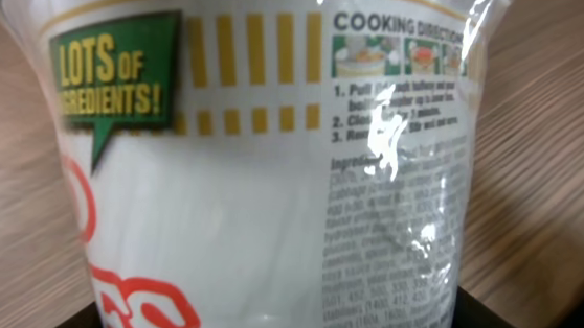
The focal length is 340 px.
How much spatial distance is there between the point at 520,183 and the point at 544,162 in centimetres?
3.2

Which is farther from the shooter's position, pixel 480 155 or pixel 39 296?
pixel 480 155

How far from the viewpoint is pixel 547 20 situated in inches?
10.56

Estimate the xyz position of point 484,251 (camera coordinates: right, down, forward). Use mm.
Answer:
(159, 72, 282)

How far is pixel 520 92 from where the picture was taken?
0.887 ft

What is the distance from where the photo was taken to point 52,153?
6.44 inches

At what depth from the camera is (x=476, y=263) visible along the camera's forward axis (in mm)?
282

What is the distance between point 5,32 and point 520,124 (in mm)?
342

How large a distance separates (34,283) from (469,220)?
29.1 cm

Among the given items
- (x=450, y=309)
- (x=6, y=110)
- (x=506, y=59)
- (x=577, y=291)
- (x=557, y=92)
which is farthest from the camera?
(x=577, y=291)

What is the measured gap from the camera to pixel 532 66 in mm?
270

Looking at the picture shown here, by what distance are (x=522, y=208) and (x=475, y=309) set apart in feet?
0.91

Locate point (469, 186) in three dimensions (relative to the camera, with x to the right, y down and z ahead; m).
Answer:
(0.138, 0.017, 0.264)

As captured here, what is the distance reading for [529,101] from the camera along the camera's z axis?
10.83 inches

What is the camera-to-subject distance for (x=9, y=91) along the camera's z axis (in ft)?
0.51

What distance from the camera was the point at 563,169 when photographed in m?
0.30

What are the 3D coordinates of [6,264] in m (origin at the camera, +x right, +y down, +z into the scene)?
(-0.139, 0.049, 0.164)

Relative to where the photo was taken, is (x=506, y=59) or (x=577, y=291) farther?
(x=577, y=291)

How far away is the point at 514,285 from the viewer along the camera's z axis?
0.30 metres

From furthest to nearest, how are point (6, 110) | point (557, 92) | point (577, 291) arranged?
1. point (577, 291)
2. point (557, 92)
3. point (6, 110)

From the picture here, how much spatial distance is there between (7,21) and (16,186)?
3.00 inches
